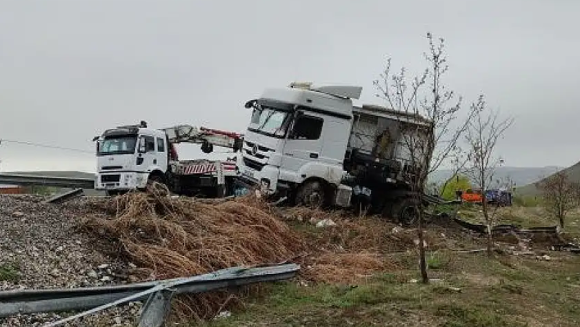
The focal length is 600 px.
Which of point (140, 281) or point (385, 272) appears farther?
point (385, 272)

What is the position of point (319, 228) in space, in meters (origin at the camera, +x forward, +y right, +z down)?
(12.63, 0.62, 1.37)

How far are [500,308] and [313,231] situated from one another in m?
5.97

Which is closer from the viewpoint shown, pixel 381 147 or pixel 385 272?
pixel 385 272

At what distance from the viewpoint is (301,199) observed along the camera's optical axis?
1540 cm

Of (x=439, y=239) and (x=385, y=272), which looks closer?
(x=385, y=272)

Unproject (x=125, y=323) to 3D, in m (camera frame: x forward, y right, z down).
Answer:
(5.67, -1.55, 1.52)

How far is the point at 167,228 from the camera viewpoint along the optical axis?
8.87 m

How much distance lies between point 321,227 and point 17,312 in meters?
8.38

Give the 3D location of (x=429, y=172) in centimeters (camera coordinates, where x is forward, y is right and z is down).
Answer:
(919, 212, 13)

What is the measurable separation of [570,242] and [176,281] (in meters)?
15.5

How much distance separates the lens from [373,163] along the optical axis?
1705cm

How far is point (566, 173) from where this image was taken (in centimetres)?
3253

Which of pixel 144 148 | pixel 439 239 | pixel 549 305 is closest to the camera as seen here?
pixel 549 305

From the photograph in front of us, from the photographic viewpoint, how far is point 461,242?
15118 mm

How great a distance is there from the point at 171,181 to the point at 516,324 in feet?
47.9

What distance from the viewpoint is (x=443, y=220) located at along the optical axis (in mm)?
18898

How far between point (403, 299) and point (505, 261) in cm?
584

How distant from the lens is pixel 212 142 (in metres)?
20.9

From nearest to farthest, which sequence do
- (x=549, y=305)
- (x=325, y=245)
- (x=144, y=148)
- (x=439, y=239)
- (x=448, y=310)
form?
(x=448, y=310), (x=549, y=305), (x=325, y=245), (x=439, y=239), (x=144, y=148)

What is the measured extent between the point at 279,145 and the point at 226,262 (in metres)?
7.28

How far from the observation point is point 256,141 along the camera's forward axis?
1610 cm

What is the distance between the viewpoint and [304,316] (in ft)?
20.6
